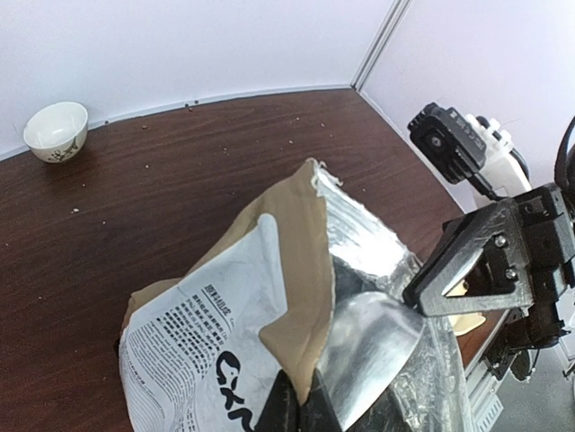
Question: Distance from camera: which is greater, the spot at pixel <182, 76> or the spot at pixel <159, 17>?
Answer: the spot at pixel <182, 76>

Question: Find the distance between the spot at pixel <48, 81> and the camera.
Answer: 35.4 cm

Question: the depth at the spot at pixel <451, 83>?
Answer: 63.0 cm

Question: Say which is nearer to the lens: the spot at pixel <194, 131> or the spot at pixel <423, 307>.
Answer: the spot at pixel <423, 307>

Question: What's the length of the vector from the spot at pixel <423, 307> to the spot at pixel <159, 17>?
Answer: 55.7 cm

